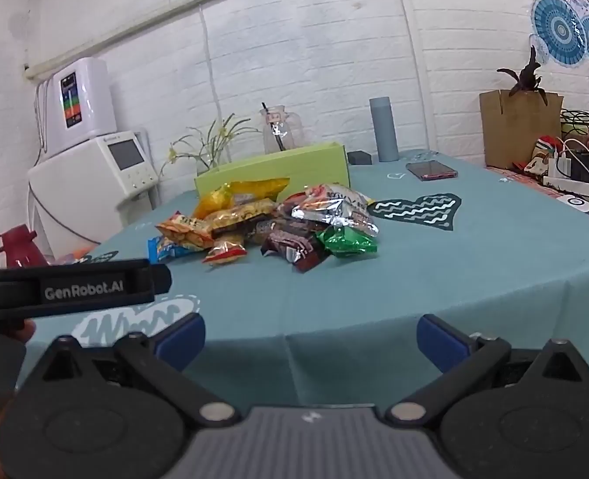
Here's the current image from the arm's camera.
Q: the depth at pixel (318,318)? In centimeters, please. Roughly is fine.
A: about 26 cm
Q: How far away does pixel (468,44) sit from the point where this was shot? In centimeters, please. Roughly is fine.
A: about 87 cm
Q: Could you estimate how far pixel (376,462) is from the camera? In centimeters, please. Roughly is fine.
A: about 4 cm
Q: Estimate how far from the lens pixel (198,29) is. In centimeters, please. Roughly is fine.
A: about 93 cm
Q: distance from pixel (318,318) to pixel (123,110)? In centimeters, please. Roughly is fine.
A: about 118 cm
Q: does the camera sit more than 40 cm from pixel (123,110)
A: yes
